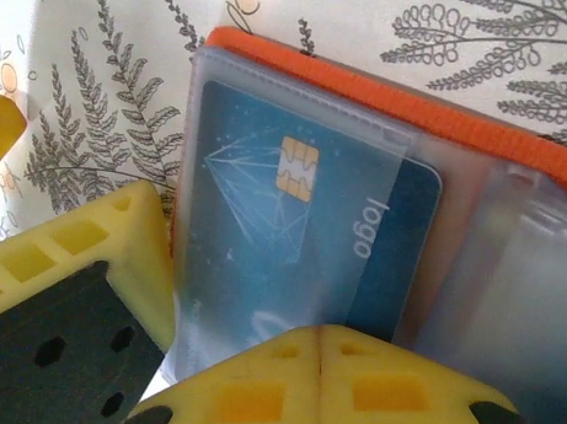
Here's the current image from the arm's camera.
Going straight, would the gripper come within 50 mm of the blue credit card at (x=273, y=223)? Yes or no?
Yes

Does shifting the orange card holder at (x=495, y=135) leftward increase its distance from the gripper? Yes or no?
No

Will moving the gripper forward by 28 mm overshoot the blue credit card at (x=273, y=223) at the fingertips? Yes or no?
Yes

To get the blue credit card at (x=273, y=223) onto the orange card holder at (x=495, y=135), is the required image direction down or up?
up

